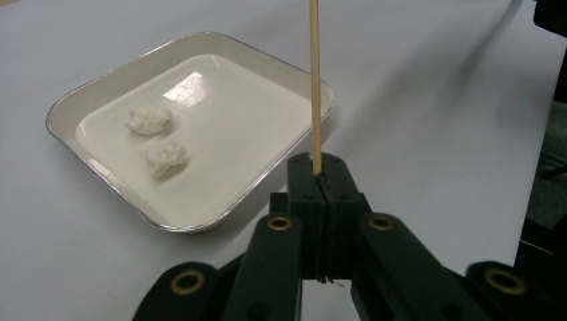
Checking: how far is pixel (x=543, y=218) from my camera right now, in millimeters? 821 mm.
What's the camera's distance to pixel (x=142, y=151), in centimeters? 18.9 cm.
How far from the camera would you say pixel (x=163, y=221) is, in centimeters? 15.8 cm.
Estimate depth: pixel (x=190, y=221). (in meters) 0.160 m.
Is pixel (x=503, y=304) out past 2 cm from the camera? Yes.
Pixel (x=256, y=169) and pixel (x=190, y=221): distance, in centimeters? 5.0 cm.
